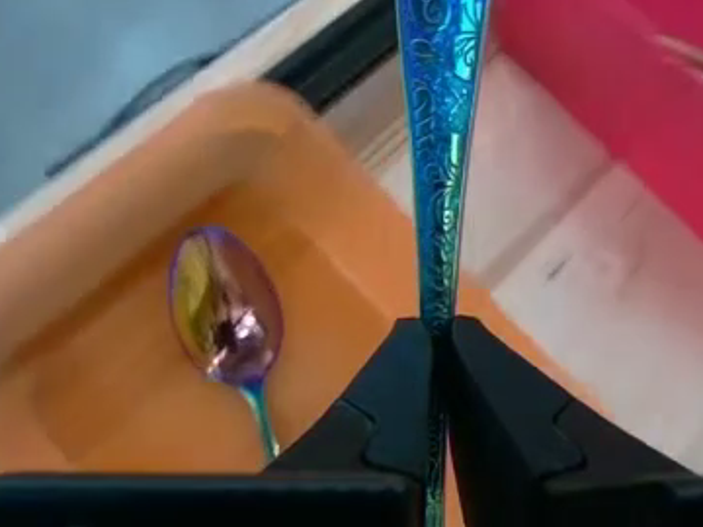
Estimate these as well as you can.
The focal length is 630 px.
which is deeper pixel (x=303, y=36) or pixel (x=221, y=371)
Pixel (x=303, y=36).

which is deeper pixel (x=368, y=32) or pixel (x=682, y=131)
Pixel (x=368, y=32).

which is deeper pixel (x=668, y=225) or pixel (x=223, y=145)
Pixel (x=668, y=225).

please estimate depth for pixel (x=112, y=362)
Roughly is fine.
22 cm.

